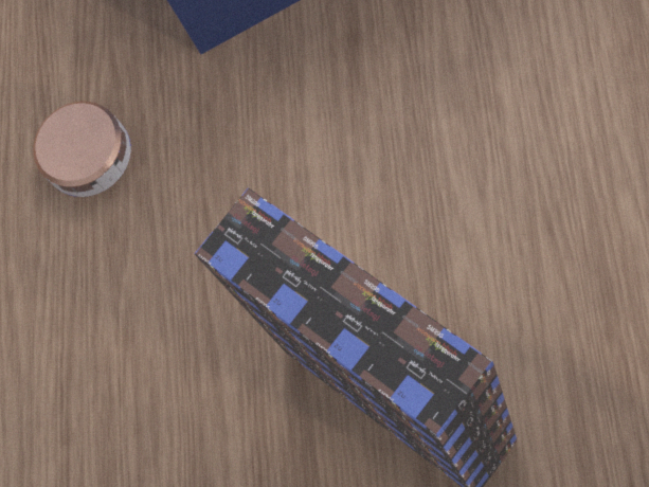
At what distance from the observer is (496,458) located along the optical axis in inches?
39.03

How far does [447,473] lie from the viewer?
3.287ft

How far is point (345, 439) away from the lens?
1056 mm

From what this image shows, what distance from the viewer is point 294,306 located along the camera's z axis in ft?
2.655

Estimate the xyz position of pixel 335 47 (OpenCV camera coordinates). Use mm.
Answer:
(10, -183, 1178)

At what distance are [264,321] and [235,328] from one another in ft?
0.591

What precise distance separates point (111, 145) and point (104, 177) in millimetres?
30

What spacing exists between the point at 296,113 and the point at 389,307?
0.406m

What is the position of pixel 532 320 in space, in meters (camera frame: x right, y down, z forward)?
(0.174, 0.064, 1.058)

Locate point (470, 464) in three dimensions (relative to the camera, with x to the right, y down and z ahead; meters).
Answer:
(0.106, 0.159, 0.914)

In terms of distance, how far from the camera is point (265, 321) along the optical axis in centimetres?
92.4

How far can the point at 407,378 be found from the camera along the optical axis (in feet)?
2.558

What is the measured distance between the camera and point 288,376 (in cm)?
108.4

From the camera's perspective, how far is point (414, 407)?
2.536ft

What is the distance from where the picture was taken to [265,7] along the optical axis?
46.70 inches
